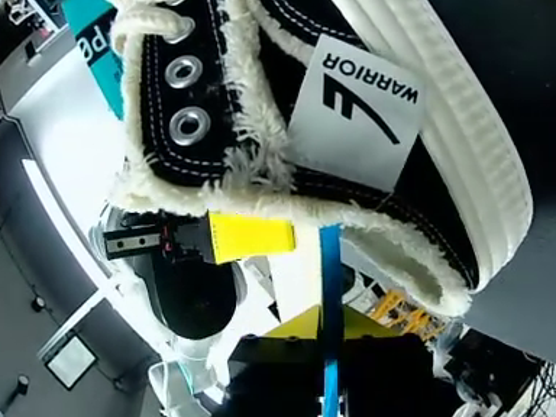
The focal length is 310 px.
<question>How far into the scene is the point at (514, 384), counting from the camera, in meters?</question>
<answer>0.807</answer>
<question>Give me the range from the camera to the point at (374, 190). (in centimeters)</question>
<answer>8.5</answer>
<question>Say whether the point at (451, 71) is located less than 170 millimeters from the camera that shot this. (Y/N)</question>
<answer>Y</answer>
